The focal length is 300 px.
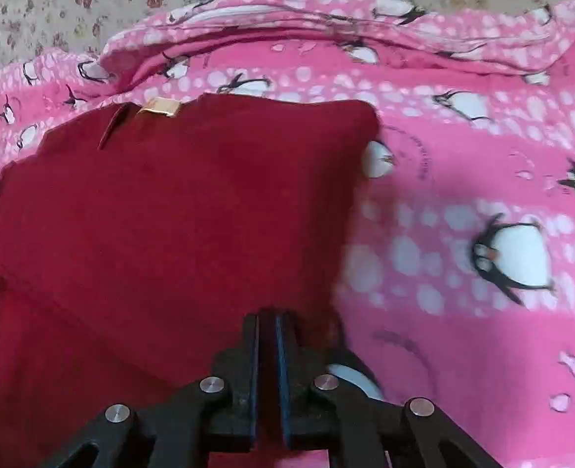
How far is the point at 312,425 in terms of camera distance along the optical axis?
63 millimetres

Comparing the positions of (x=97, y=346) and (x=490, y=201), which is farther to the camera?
(x=490, y=201)

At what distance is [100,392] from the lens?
106mm

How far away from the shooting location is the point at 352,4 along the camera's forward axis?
19.9 centimetres

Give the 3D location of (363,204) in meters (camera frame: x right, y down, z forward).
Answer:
(0.041, -0.016, 0.162)

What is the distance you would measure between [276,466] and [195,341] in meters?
0.063

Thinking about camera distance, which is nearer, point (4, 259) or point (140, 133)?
point (4, 259)

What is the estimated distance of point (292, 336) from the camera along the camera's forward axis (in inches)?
3.81

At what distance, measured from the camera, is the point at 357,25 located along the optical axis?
0.699 ft

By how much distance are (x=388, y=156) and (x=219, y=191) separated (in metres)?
0.104

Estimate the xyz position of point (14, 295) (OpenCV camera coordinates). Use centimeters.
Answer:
(-18.0, 3.9, 13.9)

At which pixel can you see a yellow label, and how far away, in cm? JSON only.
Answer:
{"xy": [160, 108], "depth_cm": 23.9}

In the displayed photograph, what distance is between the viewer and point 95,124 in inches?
9.79

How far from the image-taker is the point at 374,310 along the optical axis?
0.429ft

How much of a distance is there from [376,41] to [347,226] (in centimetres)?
19.3

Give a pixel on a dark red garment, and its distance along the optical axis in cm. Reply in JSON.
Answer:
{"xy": [179, 213], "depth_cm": 14.9}

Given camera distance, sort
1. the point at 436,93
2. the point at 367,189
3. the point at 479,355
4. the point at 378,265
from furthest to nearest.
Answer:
1. the point at 436,93
2. the point at 367,189
3. the point at 378,265
4. the point at 479,355

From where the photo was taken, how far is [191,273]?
0.132 metres

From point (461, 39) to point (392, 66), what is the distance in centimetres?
7.3
